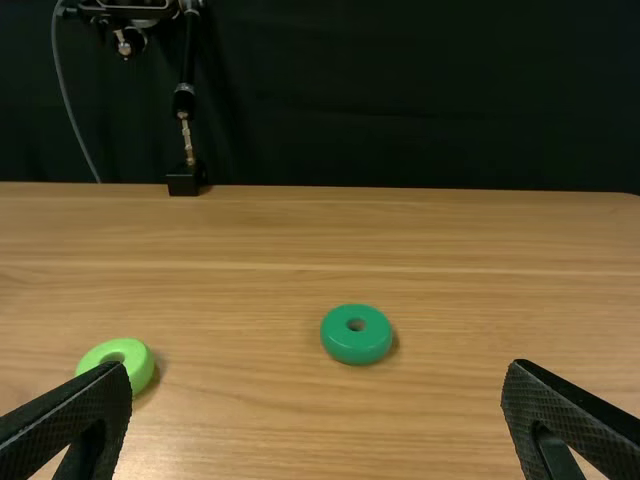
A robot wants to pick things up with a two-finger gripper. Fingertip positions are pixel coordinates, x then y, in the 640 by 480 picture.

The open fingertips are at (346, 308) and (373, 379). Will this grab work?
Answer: Yes

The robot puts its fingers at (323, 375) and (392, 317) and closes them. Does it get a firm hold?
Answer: Yes

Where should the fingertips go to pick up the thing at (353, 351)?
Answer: [[308, 335], [404, 345]]

